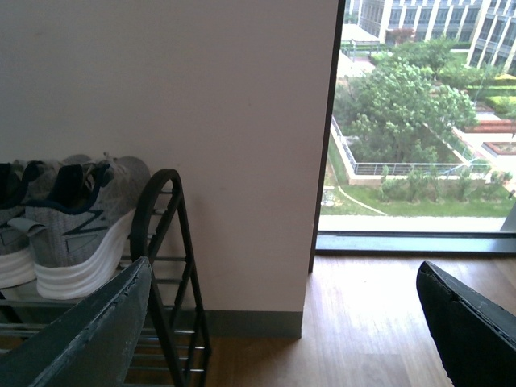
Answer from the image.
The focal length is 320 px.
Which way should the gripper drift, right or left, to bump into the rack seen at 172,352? Left.
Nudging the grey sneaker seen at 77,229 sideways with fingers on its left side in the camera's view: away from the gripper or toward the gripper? Toward the gripper.
